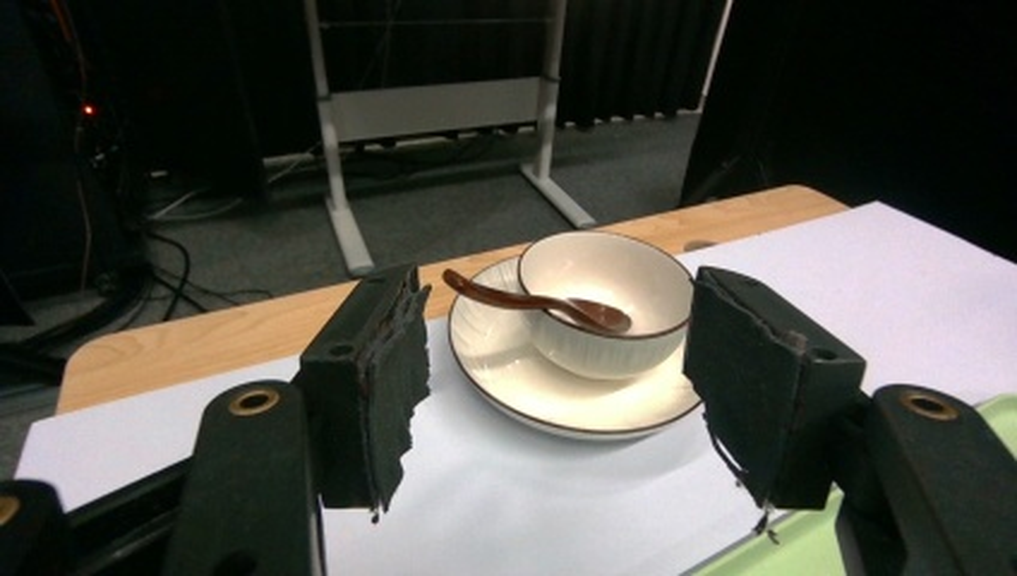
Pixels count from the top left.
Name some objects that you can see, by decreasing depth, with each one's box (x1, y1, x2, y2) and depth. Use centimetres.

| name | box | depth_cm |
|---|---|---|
| black curtain | [559, 0, 724, 125] | 234.0 |
| white metal stand | [305, 0, 595, 276] | 165.5 |
| white plate | [449, 259, 700, 439] | 36.3 |
| white bowl | [518, 230, 693, 379] | 36.2 |
| brown wooden spoon | [441, 269, 631, 334] | 35.0 |

